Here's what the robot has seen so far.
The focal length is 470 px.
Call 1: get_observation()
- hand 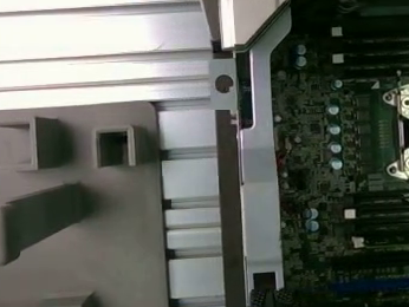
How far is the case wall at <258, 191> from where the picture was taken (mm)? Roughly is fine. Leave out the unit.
207
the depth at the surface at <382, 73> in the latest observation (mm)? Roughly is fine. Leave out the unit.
347
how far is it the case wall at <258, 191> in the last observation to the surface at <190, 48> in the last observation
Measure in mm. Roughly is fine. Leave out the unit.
201
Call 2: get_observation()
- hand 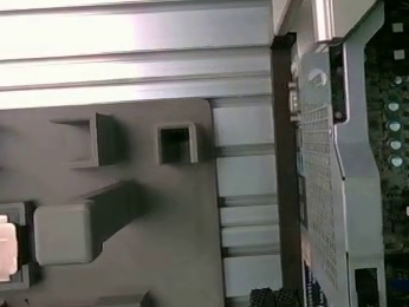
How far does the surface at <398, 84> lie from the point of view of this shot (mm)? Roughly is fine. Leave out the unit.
341
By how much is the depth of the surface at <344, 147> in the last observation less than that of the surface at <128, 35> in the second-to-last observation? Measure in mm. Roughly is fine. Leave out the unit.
167
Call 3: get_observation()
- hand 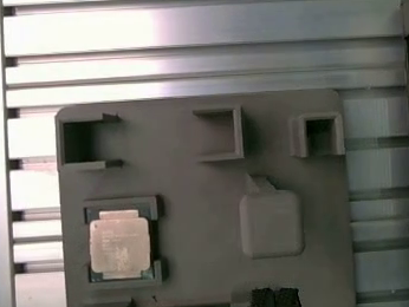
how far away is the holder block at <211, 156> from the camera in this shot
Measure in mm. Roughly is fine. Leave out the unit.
322
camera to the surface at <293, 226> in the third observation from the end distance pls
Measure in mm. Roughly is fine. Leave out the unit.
356
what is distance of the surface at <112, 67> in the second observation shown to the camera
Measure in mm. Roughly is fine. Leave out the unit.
378
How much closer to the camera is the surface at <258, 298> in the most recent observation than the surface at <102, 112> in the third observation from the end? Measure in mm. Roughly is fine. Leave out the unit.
224
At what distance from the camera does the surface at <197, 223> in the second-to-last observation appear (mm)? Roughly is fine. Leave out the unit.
372
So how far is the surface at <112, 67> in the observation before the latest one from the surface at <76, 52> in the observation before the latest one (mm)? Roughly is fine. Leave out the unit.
32
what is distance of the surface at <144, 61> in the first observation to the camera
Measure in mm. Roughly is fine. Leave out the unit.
380
